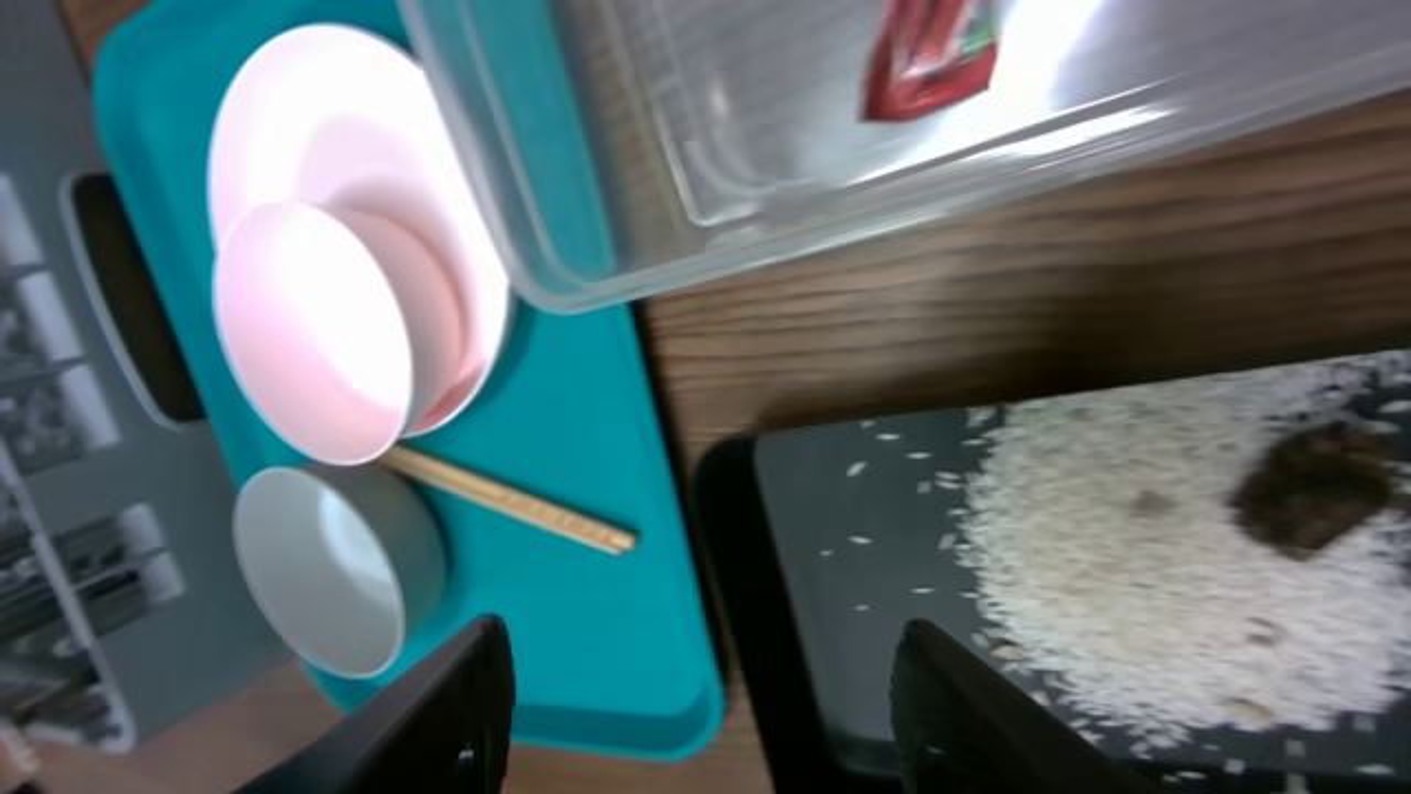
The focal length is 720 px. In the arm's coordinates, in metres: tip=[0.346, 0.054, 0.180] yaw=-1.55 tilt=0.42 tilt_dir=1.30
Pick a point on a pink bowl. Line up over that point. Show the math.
Pink bowl: pixel (340, 320)
Going straight down, the gripper lands at: (905, 345)
Offset right in the image ≈ -0.277 m
Offset up in the image ≈ -0.013 m (as if seen from straight overhead; perspective puts the point's pixel above the landing spot)
Image right, in the arm's axes = (cos(yaw), sin(yaw)) = (cos(-1.55), sin(-1.55)) = (0.021, -1.000)
Image up, in the arm's axes = (-sin(yaw), cos(yaw)) = (1.000, 0.021)
Move = offset right × image right + offset up × image up = -0.277 × (0.021, -1.000) + (-0.013) × (1.000, 0.021) = (-0.019, 0.277) m
Target = tip + move = (0.346, 0.054) + (-0.019, 0.277) = (0.327, 0.331) m
Length of the move = √((-0.019)² + 0.277²) = 0.278 m
Already lined up (within 0.02 m)? 0.278 ≥ 0.02, so no
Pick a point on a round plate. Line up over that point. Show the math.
Round plate: pixel (331, 140)
Going straight down, the gripper lands at: (905, 345)
Offset right in the image ≈ -0.267 m
Offset up in the image ≈ 0.074 m
Image right, in the arm's axes = (cos(yaw), sin(yaw)) = (cos(-1.55), sin(-1.55)) = (0.021, -1.000)
Image up, in the arm's axes = (-sin(yaw), cos(yaw)) = (1.000, 0.021)
Move = offset right × image right + offset up × image up = -0.267 × (0.021, -1.000) + 0.074 × (1.000, 0.021) = (0.068, 0.269) m
Target = tip + move = (0.346, 0.054) + (0.068, 0.269) = (0.414, 0.323) m
Length of the move = √(0.068² + 0.269²) = 0.277 m
Already lined up (within 0.02 m)? 0.277 ≥ 0.02, so no
